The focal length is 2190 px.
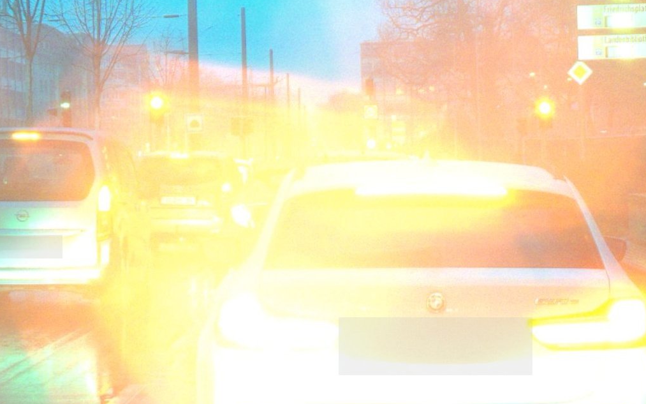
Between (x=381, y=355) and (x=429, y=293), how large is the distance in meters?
0.28

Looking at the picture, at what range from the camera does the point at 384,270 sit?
790 cm

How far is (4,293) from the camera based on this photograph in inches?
818

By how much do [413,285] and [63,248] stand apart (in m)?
13.1

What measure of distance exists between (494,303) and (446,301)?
18 cm

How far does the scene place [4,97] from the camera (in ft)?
67.6

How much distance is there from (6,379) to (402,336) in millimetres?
13141

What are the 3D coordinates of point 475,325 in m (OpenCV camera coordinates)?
(0.55, 0.44, 7.85)

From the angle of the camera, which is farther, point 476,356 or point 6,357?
point 6,357

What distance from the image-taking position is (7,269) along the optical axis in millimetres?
20681

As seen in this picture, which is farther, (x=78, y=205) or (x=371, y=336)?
(x=78, y=205)

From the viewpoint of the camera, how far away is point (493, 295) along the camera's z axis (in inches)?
309

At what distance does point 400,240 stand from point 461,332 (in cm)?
40

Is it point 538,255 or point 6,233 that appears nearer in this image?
point 538,255

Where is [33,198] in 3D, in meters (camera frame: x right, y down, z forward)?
(-2.72, -0.04, 20.63)

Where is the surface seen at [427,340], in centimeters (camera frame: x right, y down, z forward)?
(38, 49, 787)

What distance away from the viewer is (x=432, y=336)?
7872 millimetres

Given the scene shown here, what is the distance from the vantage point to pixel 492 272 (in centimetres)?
786

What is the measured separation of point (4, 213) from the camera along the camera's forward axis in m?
20.6

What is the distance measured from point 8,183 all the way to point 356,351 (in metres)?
13.2

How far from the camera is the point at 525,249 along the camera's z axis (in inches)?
310
